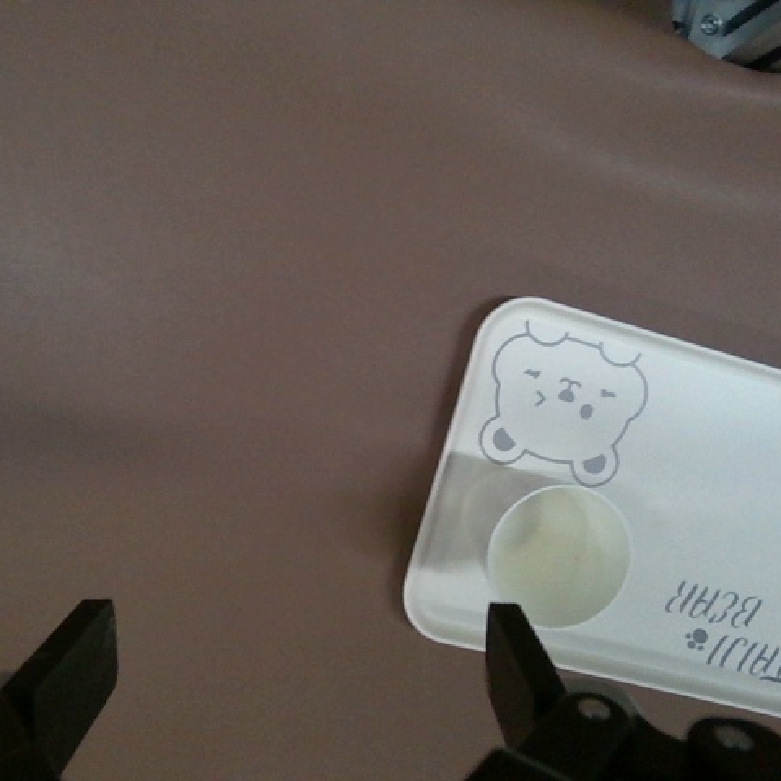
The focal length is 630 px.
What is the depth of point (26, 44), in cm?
34.8
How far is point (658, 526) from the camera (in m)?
0.408
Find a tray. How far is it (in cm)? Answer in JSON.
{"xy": [719, 454], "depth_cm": 40.6}
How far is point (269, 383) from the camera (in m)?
0.379
